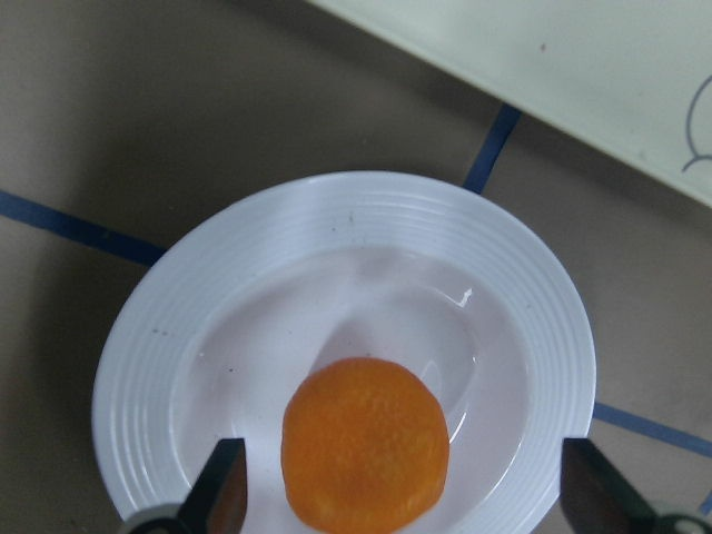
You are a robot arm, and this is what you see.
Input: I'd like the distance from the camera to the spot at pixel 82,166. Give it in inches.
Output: Approximately 8.1 in.
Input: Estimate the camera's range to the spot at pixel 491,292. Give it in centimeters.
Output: It's 22.4 cm away.
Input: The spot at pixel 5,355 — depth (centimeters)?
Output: Estimated at 22.4 cm.
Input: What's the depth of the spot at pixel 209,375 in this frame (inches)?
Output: I'd estimate 8.7 in.
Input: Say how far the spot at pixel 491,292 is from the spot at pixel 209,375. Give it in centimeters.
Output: roughly 12.6 cm
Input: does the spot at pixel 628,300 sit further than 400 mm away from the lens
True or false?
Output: false
